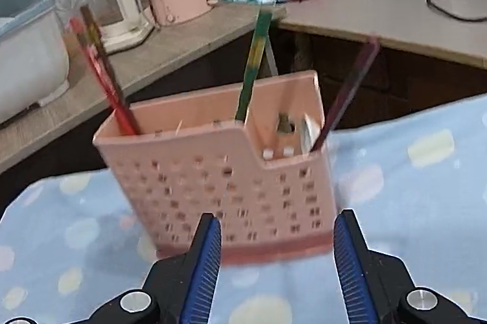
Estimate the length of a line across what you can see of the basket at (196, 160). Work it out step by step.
True span ~ 15.7 cm
Edges: (202, 90), (231, 262)
Span in the image = sqrt((231 - 202)**2 + (262 - 90)**2) = 174 px
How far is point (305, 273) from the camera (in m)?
0.326
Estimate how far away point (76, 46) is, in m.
0.925
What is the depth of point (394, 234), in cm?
33.1
